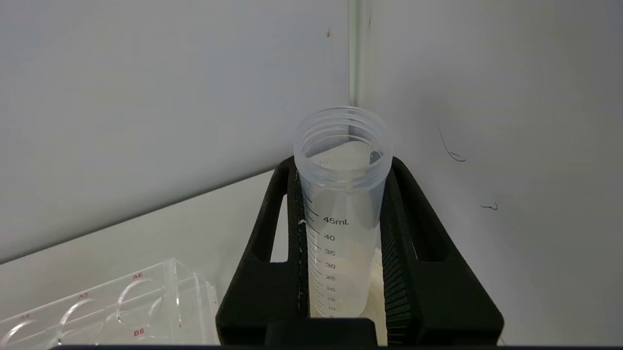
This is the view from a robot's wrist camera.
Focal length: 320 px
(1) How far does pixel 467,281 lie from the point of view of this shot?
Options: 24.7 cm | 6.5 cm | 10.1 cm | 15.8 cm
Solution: 10.1 cm
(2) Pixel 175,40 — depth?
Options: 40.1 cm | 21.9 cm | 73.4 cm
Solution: 21.9 cm
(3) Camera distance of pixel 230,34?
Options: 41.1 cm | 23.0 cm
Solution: 23.0 cm
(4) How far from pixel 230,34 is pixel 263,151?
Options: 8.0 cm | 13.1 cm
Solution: 13.1 cm
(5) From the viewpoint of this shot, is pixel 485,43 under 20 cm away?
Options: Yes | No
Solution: Yes
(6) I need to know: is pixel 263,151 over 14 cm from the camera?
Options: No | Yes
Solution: Yes
